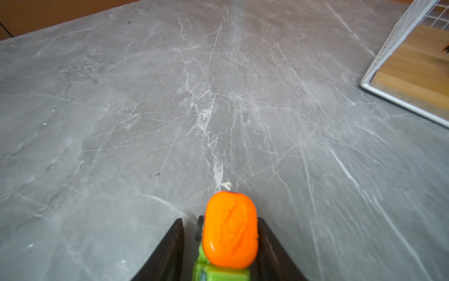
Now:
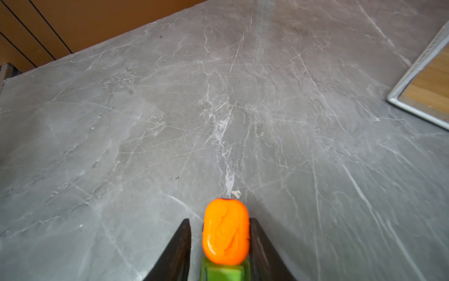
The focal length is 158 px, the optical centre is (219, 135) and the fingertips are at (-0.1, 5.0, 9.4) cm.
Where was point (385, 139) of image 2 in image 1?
[362, 121]
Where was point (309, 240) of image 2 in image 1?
[306, 225]
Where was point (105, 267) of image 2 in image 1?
out of view
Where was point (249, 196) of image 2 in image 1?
[241, 187]
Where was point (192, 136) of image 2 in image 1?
[173, 128]
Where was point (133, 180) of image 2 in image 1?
[102, 182]
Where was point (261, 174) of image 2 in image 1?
[251, 162]
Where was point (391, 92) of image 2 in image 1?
[363, 78]
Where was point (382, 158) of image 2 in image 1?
[362, 138]
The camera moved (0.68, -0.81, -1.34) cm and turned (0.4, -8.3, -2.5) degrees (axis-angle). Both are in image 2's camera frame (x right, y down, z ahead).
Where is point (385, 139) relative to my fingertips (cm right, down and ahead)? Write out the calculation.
Same point in image 1: (362, 121)
Lens distortion: small
With the camera's turn undone = (362, 121) rotated by (-0.4, 8.3, 2.5) degrees = (411, 128)
Disparity in x = 411 - 385 = 26 px
Pixels from centre = 411 - 219 = 192 px
Depth = (focal length · move right - pixels from centre · move ahead) / disparity = (158 · 0.68 - 192 · (-1.34)) / 26 = (107.44 - (-257.28)) / 26 = 364.72 / 26 = 14.0 cm
Right of the camera = (x - centre x) · depth / focal length = (385 - 219) · 14.0 / 158 = 14.7 cm
Down from the camera = (y - centre y) · depth / focal length = (139 - 135) · 14.0 / 158 = 0.4 cm
Offset = (right, down, depth) - fingertips = (14.7, 0.4, 14.0) - (-0.1, 5.0, 9.4) = (14.8, -4.6, 4.6) cm
Is that point where the fingertips would close? no
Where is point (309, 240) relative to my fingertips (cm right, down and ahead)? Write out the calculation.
Same point in image 1: (306, 225)
Lens distortion: small
With the camera's turn undone = (306, 225) rotated by (-0.4, 8.3, 2.5) degrees = (334, 240)
Disparity in x = 334 - 309 = 25 px
Pixels from centre = 334 - 219 = 115 px
Depth = (focal length · move right - pixels from centre · move ahead) / disparity = (158 · 0.68 - 115 · (-1.34)) / 25 = (107.44 - (-154.1)) / 25 = 261.54 / 25 = 10.5 cm
Right of the camera ≈ 6.1 cm
Down from the camera ≈ 6.6 cm
Offset = (right, down, depth) - fingertips = (6.1, 6.6, 10.5) - (-0.1, 5.0, 9.4) = (6.2, 1.6, 1.1) cm
Is that point where the fingertips would close? no
